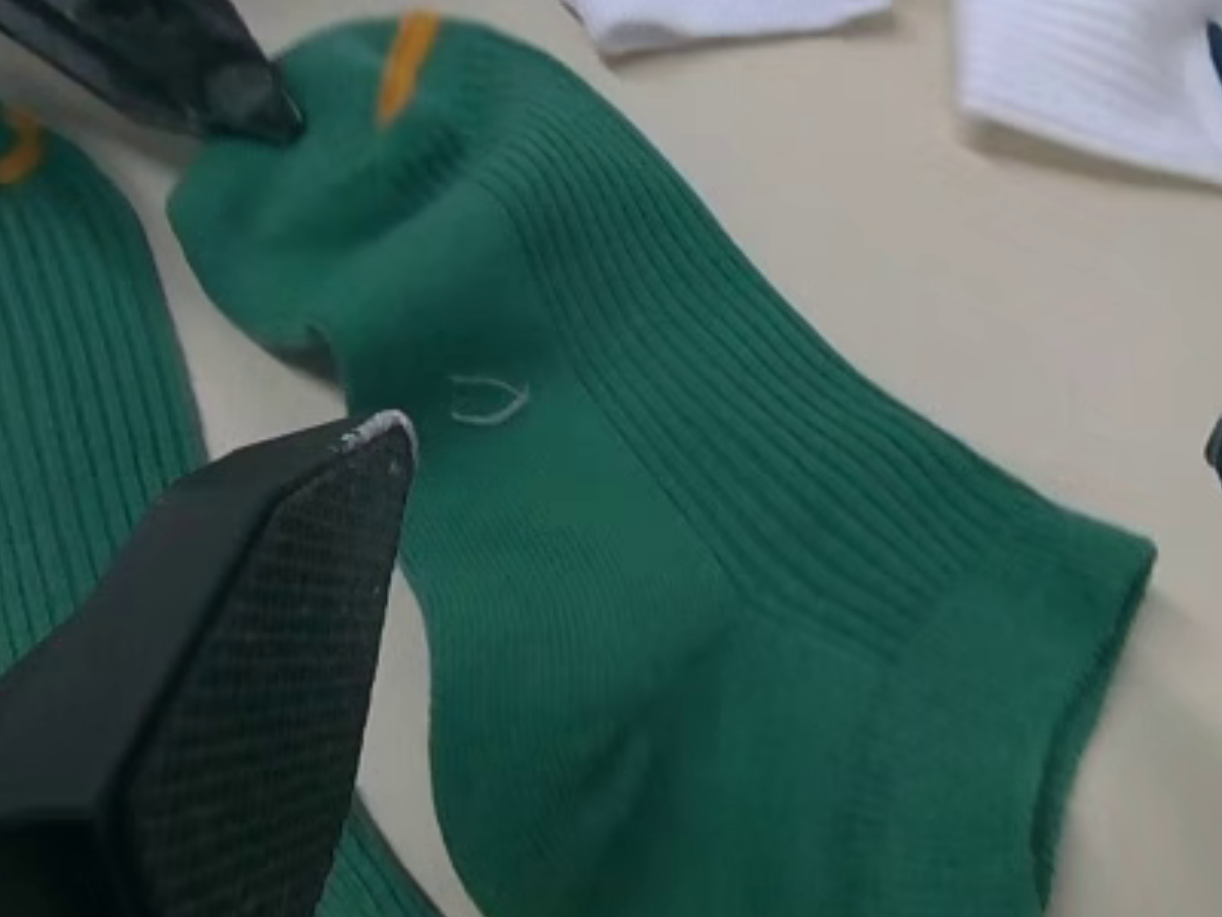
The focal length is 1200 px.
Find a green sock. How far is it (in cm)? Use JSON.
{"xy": [771, 658], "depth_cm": 16.3}
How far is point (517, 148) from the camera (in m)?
0.21
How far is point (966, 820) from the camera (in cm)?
15.0
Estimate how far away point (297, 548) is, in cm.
7.8
